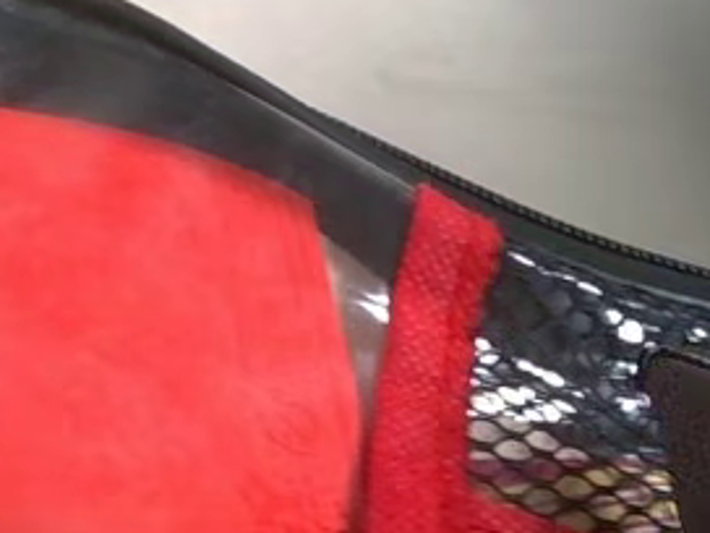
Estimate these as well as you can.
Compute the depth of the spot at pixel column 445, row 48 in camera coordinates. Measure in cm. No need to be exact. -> 22
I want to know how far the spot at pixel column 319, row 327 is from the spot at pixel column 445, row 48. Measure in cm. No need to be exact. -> 11
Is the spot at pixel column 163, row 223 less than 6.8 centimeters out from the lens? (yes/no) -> No
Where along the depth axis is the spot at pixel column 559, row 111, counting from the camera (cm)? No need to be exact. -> 21
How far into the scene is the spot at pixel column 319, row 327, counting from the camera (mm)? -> 133
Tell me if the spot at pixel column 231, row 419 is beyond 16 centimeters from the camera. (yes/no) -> No
